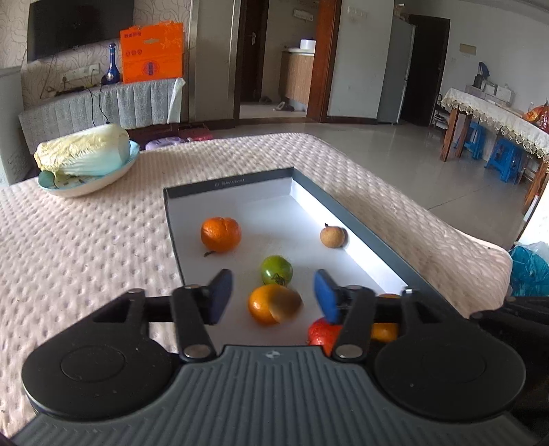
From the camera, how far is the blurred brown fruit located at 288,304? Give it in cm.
17.6 cm.
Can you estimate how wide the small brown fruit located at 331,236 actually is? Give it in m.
0.030 m.
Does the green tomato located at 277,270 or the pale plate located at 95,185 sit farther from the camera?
The pale plate.
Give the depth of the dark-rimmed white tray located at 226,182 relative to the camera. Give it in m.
0.307 m.
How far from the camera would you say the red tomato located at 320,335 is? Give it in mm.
154 mm.
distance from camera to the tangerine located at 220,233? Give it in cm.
23.6 cm.
